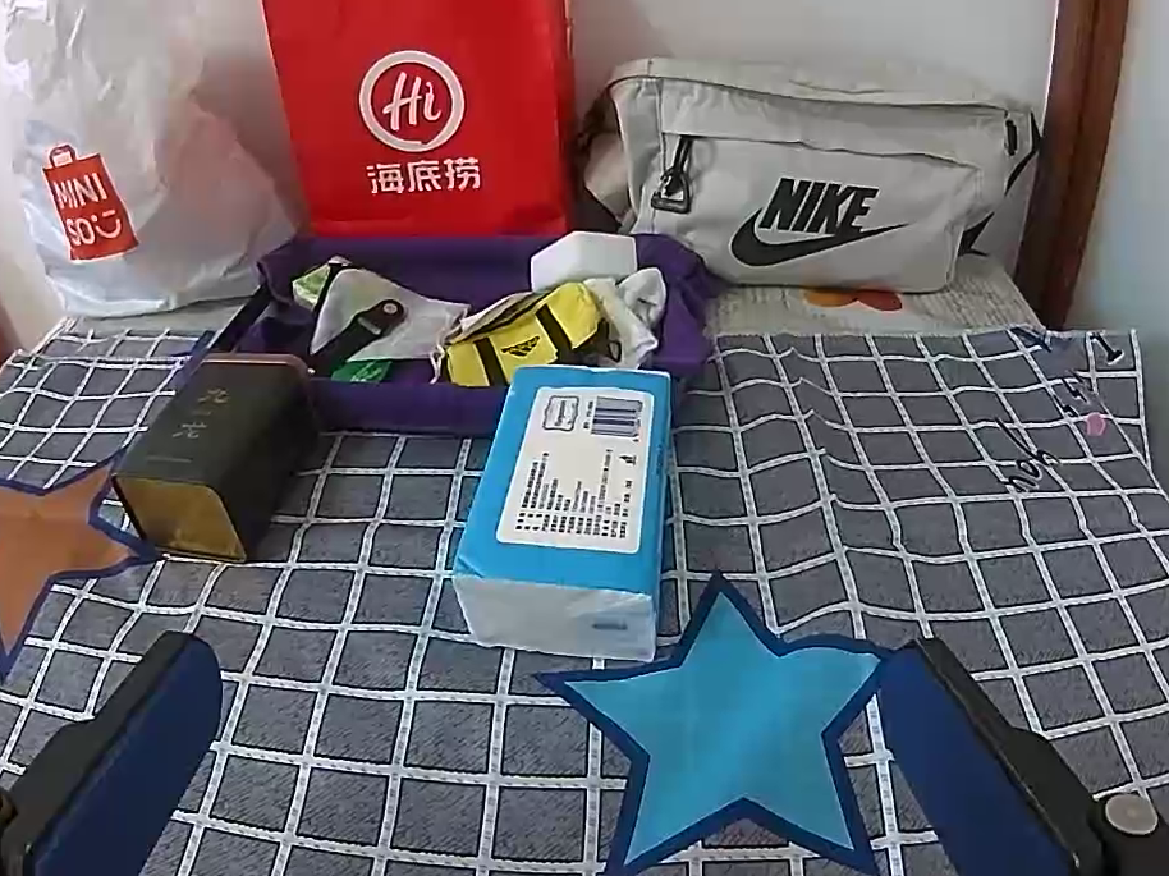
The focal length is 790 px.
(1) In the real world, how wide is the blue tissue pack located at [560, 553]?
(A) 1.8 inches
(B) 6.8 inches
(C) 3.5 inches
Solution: (C)
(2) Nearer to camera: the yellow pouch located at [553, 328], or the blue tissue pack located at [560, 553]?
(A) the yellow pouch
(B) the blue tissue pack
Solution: (B)
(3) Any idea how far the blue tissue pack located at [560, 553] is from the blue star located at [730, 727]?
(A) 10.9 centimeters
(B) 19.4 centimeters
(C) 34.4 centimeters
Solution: (A)
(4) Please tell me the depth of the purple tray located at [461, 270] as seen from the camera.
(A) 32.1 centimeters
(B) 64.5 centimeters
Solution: (B)
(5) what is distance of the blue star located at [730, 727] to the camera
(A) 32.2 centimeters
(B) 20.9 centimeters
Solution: (A)
